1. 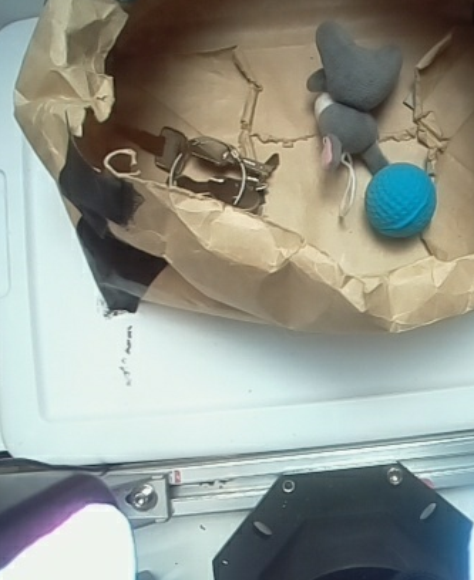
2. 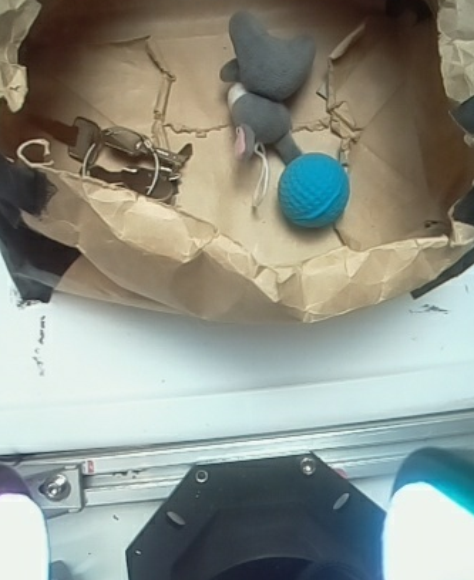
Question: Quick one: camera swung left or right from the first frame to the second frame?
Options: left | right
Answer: right

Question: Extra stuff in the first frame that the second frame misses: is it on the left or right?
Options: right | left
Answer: left

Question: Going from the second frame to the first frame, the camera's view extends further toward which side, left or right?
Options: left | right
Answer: left

